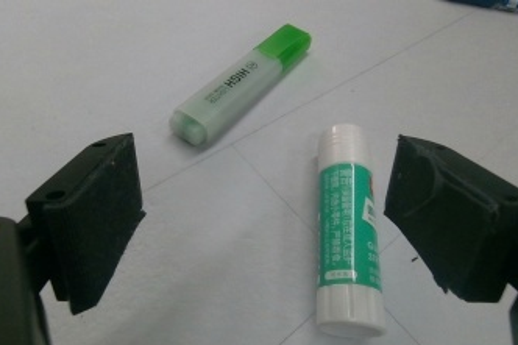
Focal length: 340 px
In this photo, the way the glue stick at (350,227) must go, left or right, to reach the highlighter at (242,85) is left.
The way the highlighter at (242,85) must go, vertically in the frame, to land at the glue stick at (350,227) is down.
